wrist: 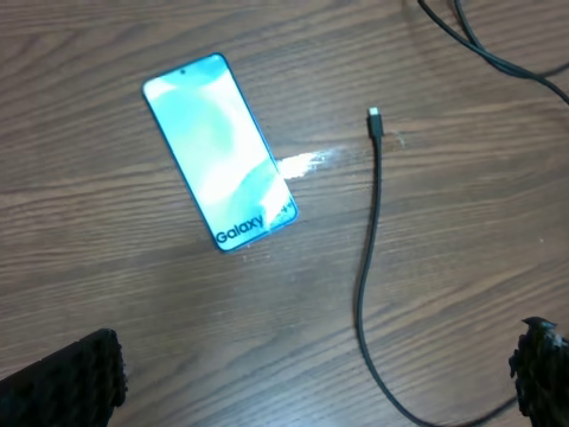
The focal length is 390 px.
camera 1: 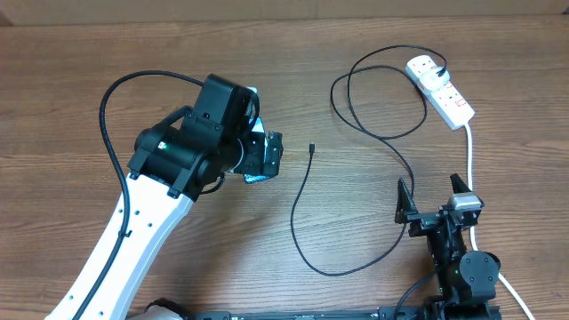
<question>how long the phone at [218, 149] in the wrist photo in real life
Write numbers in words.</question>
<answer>Six inches</answer>
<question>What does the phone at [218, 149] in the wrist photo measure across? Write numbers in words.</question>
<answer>Three inches</answer>
